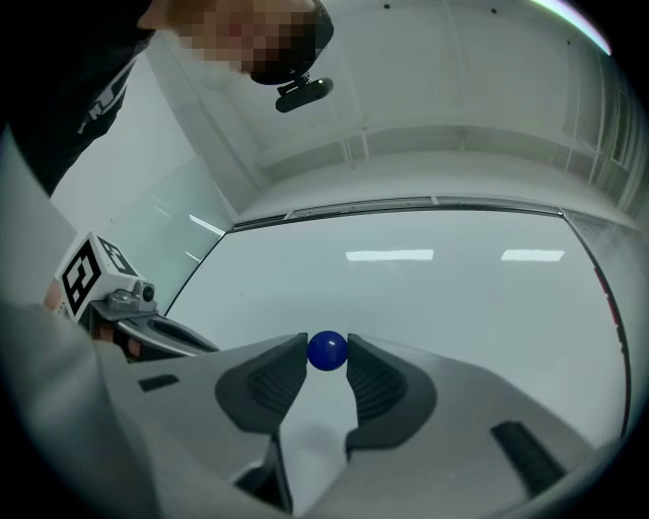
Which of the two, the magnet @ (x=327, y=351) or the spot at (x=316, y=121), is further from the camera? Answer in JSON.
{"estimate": "spot at (x=316, y=121)"}
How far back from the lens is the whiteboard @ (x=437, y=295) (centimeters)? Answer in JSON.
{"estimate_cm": 17.7}
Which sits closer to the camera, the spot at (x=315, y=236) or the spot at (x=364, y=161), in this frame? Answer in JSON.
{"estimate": "spot at (x=315, y=236)"}
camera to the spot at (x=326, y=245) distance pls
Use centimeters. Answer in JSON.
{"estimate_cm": 32.3}
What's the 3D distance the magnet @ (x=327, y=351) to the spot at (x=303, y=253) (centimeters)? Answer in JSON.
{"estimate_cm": 25.2}
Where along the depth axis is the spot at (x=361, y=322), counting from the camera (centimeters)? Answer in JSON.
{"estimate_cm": 19.4}
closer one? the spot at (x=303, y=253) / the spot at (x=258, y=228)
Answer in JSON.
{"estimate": "spot at (x=303, y=253)"}
